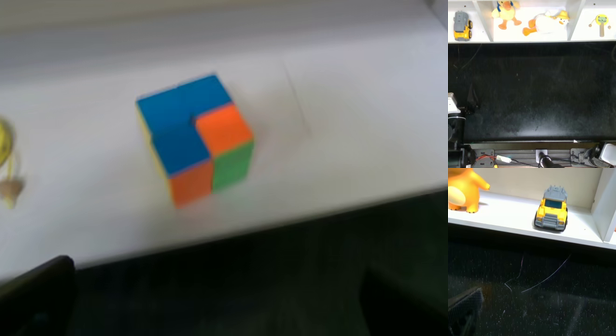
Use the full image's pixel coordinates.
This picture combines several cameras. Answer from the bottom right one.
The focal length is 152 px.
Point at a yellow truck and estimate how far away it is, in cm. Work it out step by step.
Position in the image: (551, 207)
Edge pixels: (540, 205), (567, 210)
Size in pixels = sqrt((567 - 540)^2 + (210 - 205)^2) = 27 px
Real size ≈ 5.1 cm
Distance from the camera = focal length * real size / size in pixels = 152 * 5.1 / 27 = 28.7 cm
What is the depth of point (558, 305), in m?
0.273
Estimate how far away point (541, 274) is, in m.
0.334
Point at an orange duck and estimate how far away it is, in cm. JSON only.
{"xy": [463, 189], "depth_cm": 28.4}
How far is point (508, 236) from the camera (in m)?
0.445
